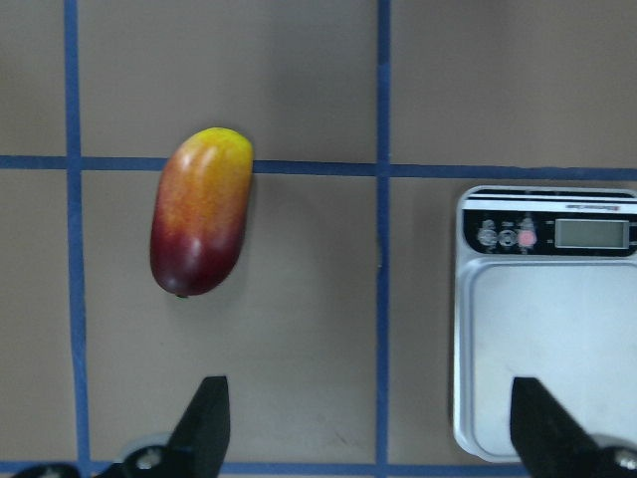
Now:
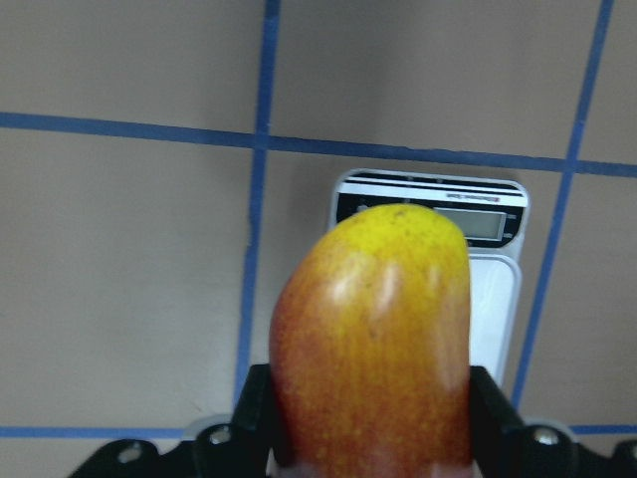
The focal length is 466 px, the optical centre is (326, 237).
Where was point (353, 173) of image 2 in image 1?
[474, 191]
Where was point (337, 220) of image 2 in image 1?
[466, 236]
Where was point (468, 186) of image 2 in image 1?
[586, 197]
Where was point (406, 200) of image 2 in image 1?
[527, 212]
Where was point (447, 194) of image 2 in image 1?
[567, 205]
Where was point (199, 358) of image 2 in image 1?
[336, 384]
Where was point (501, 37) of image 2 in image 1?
[596, 56]
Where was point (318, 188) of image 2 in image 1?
[439, 209]
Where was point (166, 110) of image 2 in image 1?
[301, 149]
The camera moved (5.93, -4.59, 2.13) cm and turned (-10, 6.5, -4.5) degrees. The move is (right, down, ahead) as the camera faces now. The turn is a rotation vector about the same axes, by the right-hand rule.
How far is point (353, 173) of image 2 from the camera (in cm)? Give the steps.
Match in image 1: (474, 191)
Lens distortion: small
Without the rotation = (474, 191) rotated by (10, -6.5, 4.5) degrees = (427, 119)
Disparity in x = 427 - 353 = 74 px
Pixels from centre = 427 - 326 = 101 px
Depth = (focal length * move right - pixels from centre * move ahead) / disparity = (466 * 5.93 - 101 * 2.13) / 74 = (2763.38 - 215.13) / 74 = 2548.25 / 74 = 34.4 cm
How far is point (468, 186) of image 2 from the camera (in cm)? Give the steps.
Match in image 1: (586, 197)
Lens distortion: small
Without the rotation = (586, 197) rotated by (10, -6.5, 4.5) degrees = (532, 136)
Disparity in x = 532 - 468 = 64 px
Pixels from centre = 532 - 326 = 206 px
Depth = (focal length * move right - pixels from centre * move ahead) / disparity = (466 * 5.93 - 206 * 2.13) / 64 = (2763.38 - 438.78) / 64 = 2324.6 / 64 = 36.3 cm
